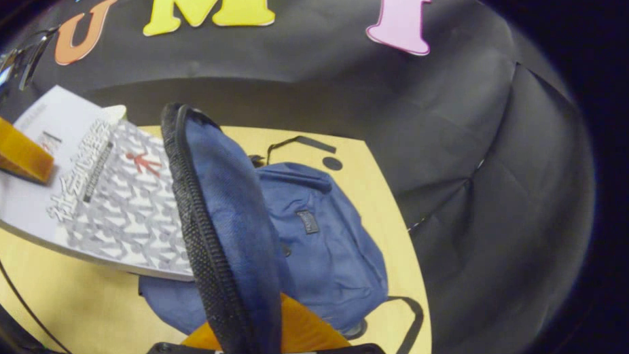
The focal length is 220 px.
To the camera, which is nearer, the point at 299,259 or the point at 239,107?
the point at 299,259

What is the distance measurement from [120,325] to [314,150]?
26.18 inches

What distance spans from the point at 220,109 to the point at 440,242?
0.93 meters

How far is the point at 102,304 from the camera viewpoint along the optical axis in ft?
0.63

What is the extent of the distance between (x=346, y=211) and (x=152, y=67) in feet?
2.19

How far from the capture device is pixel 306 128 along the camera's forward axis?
69.3cm

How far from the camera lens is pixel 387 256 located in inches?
16.17

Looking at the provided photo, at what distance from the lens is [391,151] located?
0.75m

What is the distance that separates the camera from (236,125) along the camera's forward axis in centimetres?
65.5

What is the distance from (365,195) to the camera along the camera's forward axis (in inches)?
21.41

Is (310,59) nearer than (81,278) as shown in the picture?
No

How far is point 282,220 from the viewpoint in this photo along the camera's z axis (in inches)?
14.45

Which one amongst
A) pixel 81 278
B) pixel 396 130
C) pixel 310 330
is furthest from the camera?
pixel 396 130

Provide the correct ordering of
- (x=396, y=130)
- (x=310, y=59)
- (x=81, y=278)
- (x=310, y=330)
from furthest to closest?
(x=396, y=130) > (x=310, y=59) > (x=81, y=278) > (x=310, y=330)

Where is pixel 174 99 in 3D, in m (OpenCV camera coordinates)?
(-0.392, -0.289, 0.544)

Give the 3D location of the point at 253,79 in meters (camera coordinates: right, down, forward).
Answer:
(-0.145, -0.307, 0.541)

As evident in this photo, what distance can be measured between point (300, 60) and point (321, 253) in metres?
0.52

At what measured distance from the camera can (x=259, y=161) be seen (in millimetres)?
559

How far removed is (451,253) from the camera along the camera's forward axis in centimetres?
69.1

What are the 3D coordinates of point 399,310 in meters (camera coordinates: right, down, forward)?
(0.171, 0.254, 0.318)

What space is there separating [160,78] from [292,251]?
627 mm

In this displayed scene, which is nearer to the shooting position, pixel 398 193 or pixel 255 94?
pixel 255 94

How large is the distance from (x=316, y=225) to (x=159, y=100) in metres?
0.61
